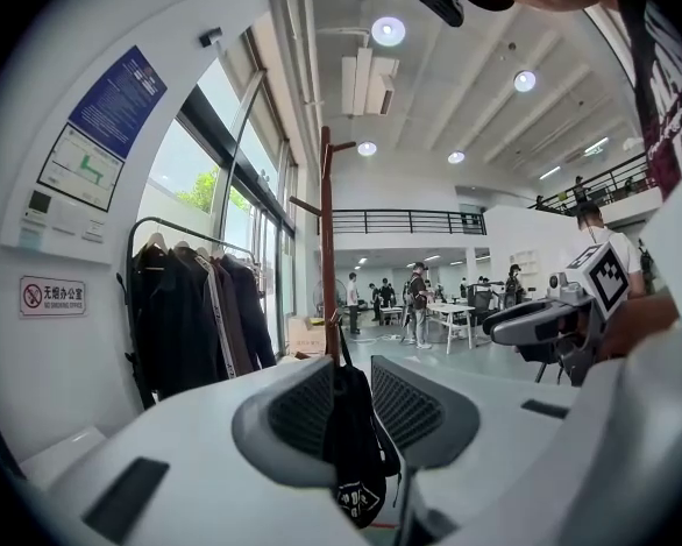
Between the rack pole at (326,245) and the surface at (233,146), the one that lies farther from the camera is the surface at (233,146).
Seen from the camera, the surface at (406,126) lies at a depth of 396 cm.
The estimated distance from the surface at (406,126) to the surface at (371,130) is 105 cm.
